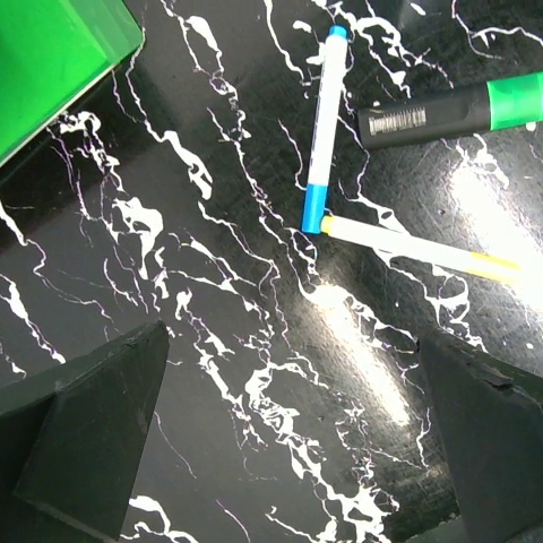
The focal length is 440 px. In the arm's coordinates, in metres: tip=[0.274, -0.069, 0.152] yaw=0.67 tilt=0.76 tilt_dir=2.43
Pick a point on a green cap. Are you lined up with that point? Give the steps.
Green cap: at (522, 98)
Going straight down, the gripper lands at: (334, 278)
Offset right in the image ≈ 0.102 m
Offset up in the image ≈ 0.107 m
Image right, in the arm's axes = (cos(yaw), sin(yaw)) = (cos(0.67), sin(0.67)) = (0.784, 0.621)
Image up, in the arm's axes = (-sin(yaw), cos(yaw)) = (-0.621, 0.784)
Move = offset right · image right + offset up · image up = 0.102 · (0.784, 0.621) + 0.107 · (-0.621, 0.784) = (0.014, 0.147) m
Target = tip + move = (0.274, -0.069) + (0.014, 0.147) = (0.288, 0.078) m
Length of the move = √(0.014² + 0.147²) = 0.148 m
Lined up (within 0.02 m)? 0.148 ≥ 0.02, so no
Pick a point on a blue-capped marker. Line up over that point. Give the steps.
Blue-capped marker: at (336, 44)
Going straight down, the gripper lands at: (334, 278)
Offset right in the image ≈ -0.001 m
Offset up in the image ≈ 0.141 m
Image right, in the arm's axes = (cos(yaw), sin(yaw)) = (cos(0.67), sin(0.67)) = (0.784, 0.621)
Image up, in the arm's axes = (-sin(yaw), cos(yaw)) = (-0.621, 0.784)
Move = offset right · image right + offset up · image up = -0.001 · (0.784, 0.621) + 0.141 · (-0.621, 0.784) = (-0.088, 0.110) m
Target = tip + move = (0.274, -0.069) + (-0.088, 0.110) = (0.186, 0.041) m
Length of the move = √((-0.088)² + 0.110²) = 0.141 m
Lined up before the move (within 0.02 m)? 0.141 ≥ 0.02, so no
